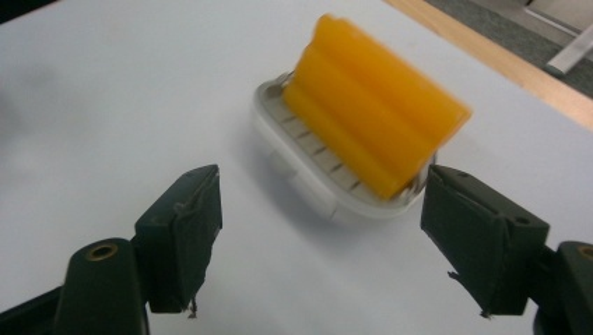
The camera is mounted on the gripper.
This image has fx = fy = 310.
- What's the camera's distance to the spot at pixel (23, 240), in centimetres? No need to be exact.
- 22 centimetres.
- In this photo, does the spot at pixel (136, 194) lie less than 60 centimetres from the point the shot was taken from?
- Yes.
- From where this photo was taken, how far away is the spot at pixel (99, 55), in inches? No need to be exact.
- 12 inches.
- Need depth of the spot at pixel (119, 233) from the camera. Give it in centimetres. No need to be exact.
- 22 centimetres.
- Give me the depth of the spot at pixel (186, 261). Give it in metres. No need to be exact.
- 0.07 metres.
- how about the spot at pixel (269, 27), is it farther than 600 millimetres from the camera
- No.
